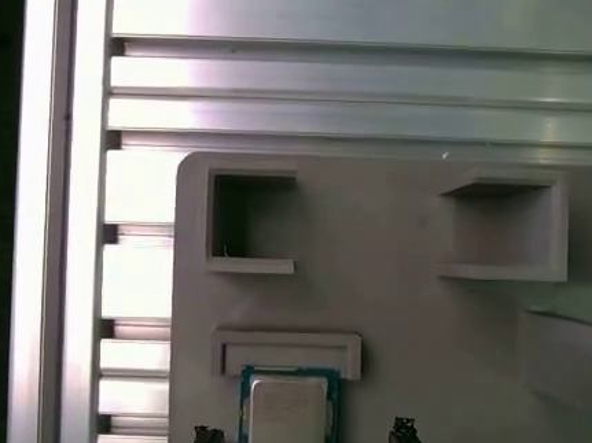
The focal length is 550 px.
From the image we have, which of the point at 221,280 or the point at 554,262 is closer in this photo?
the point at 554,262

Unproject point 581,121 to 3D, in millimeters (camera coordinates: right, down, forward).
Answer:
(123, -43, 239)

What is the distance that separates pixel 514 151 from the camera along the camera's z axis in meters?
0.237

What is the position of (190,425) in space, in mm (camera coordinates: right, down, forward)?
(-43, 83, 217)

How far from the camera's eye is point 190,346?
0.717ft

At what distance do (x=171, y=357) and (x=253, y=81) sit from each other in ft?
0.396

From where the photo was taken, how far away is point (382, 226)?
22.4 cm

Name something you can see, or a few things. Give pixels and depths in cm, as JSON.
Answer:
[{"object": "cpu", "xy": [287, 418], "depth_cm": 20.5}]

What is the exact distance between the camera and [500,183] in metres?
0.191

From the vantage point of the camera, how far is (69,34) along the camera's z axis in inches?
9.19

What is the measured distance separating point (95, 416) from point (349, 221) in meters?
0.134

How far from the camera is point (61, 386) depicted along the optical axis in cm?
22.4

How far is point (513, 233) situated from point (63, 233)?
0.605ft

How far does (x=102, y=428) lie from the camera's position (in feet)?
0.733

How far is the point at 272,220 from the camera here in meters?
0.222

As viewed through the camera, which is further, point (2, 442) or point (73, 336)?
point (2, 442)

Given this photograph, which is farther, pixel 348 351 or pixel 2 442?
pixel 2 442
